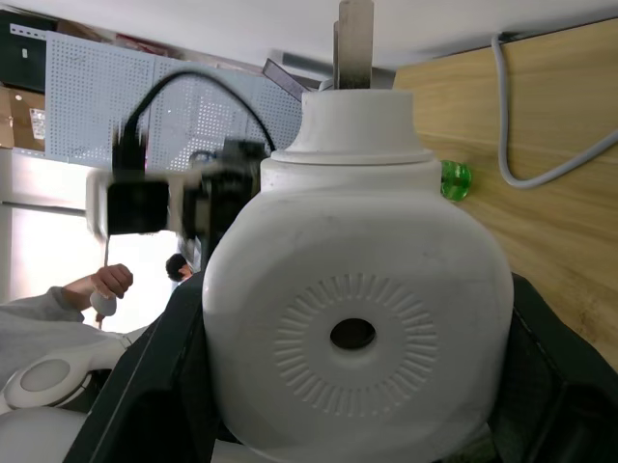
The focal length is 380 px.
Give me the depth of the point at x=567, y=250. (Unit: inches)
Approximately 11.9 in
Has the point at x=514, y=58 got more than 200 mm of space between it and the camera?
Yes
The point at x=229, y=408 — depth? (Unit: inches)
Approximately 2.9 in
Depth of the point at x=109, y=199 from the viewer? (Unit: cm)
Approximately 22.6 cm
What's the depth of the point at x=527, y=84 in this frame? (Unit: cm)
Approximately 37.4 cm
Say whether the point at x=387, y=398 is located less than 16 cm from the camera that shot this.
Yes
